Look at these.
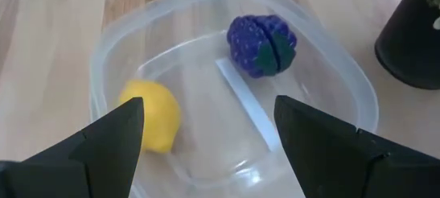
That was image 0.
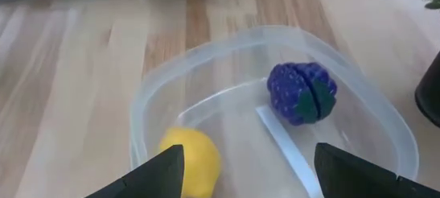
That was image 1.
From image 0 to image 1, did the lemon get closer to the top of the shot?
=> no
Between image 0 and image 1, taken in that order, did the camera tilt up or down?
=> up
